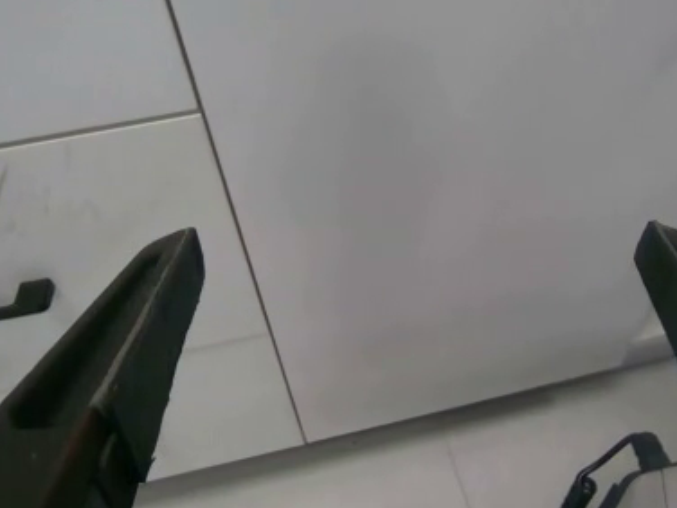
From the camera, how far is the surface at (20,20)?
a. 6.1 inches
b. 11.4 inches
b
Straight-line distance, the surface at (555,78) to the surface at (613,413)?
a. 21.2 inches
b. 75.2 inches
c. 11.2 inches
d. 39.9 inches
a
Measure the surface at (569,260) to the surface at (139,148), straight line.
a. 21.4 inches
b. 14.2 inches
b
